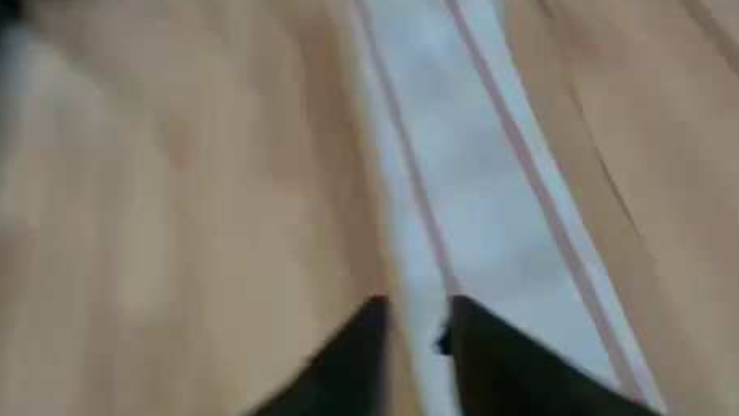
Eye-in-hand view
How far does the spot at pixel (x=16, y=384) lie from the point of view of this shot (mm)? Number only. 321
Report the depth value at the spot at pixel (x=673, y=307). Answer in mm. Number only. 233
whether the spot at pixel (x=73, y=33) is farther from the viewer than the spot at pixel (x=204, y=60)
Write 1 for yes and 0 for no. 1
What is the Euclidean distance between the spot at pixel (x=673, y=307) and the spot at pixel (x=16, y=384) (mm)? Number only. 376
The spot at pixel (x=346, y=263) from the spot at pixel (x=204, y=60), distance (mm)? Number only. 233
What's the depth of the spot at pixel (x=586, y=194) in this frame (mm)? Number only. 272
